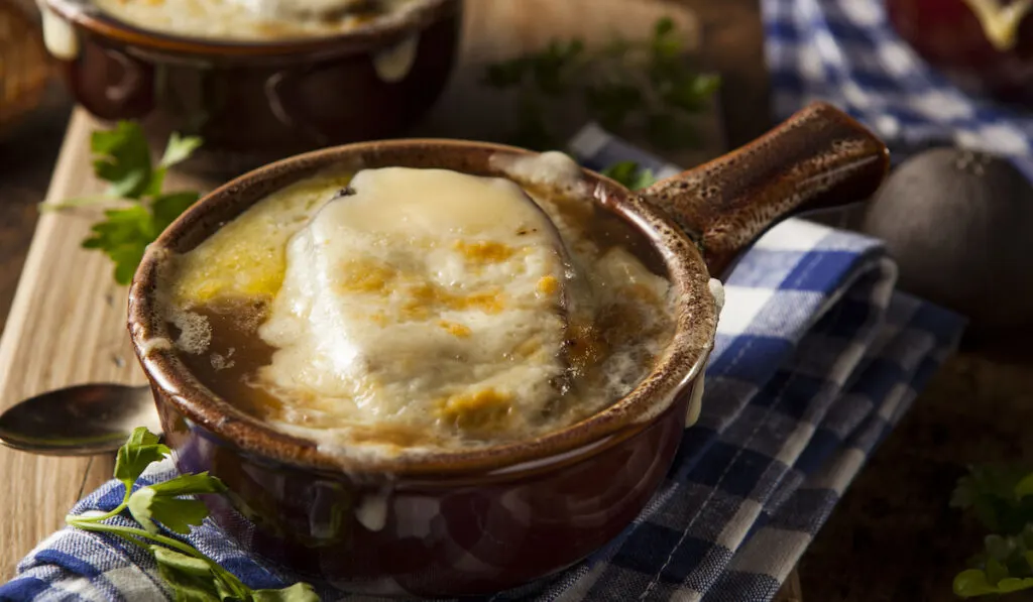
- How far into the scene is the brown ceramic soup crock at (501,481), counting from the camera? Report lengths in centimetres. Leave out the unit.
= 34.7
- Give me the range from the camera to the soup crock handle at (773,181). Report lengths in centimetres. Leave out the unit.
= 42.8
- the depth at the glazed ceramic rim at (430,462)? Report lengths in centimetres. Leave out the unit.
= 34.2
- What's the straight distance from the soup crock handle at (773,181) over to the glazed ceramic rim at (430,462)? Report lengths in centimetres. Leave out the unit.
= 12.9
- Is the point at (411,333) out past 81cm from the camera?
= No.
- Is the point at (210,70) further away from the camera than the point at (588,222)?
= Yes.
